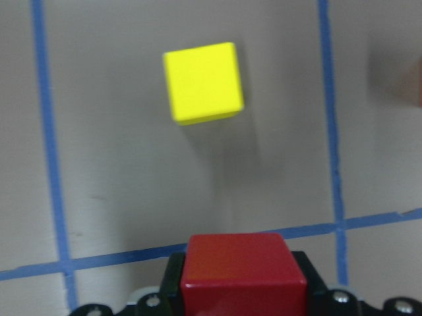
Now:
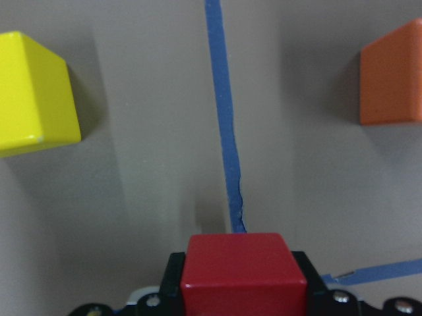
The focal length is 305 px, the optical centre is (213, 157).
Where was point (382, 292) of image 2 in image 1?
out of view
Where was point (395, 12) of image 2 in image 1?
out of view
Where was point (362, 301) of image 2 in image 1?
on the gripper
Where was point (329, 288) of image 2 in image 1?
on the gripper
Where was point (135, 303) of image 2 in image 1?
on the gripper
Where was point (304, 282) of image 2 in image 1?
on the gripper
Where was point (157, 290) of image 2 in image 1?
on the gripper
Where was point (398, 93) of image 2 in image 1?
out of view
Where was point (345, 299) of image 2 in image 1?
on the gripper
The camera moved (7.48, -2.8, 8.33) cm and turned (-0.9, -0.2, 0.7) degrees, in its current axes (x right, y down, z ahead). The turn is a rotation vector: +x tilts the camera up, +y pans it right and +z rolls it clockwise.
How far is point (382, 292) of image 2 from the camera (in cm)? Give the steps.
In image 1: out of view, so can't triangulate
Depth ≈ 18.9 cm
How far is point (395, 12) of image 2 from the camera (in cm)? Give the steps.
In image 1: out of view, so can't triangulate
Depth ≈ 17.9 cm
